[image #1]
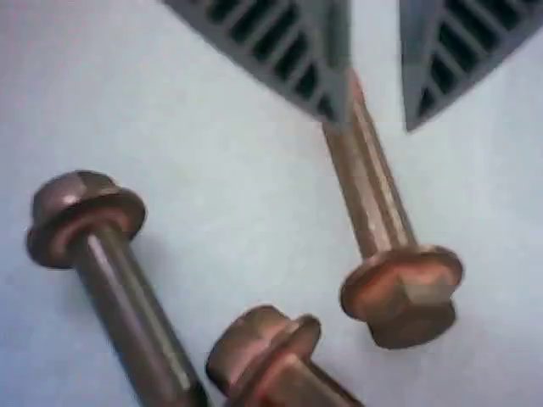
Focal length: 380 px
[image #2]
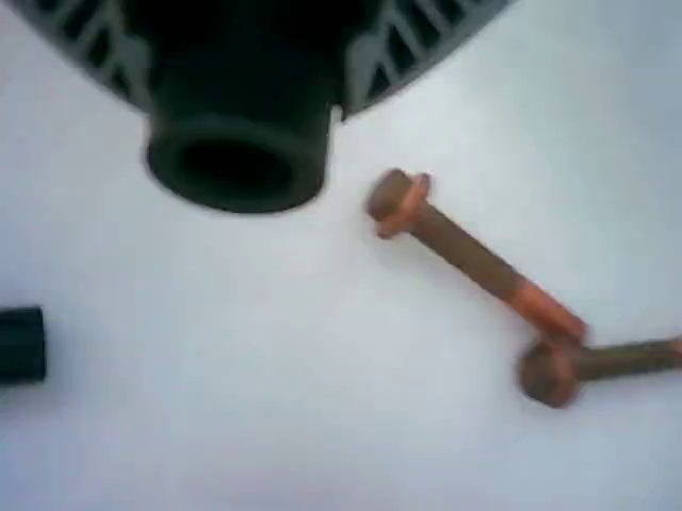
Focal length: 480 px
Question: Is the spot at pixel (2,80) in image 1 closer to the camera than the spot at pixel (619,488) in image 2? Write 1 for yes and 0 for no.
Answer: 1

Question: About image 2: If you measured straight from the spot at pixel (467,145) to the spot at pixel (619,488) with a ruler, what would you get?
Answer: 19.5 centimeters.

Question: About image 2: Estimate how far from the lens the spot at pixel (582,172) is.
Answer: 24.9 centimeters.

